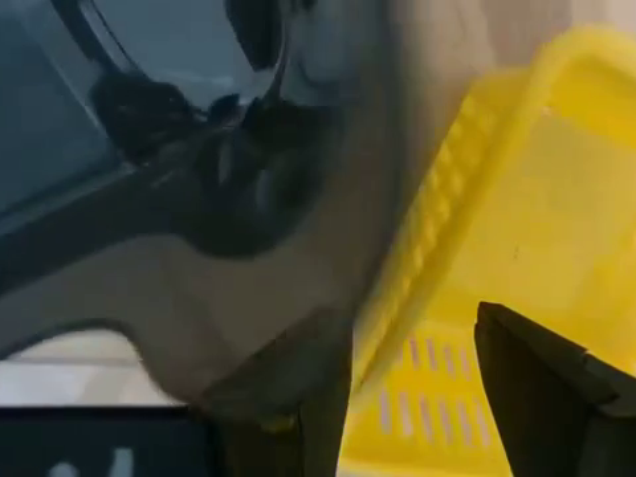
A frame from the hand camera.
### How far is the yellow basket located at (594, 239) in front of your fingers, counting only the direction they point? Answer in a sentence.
The forward distance from the fingertips along the gripper's pointing direction to the yellow basket located at (594, 239) is 52 millimetres.

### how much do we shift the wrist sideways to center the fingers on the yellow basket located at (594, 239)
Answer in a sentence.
The lateral offset of the yellow basket located at (594, 239) from the gripper fingertips is 67 millimetres right.

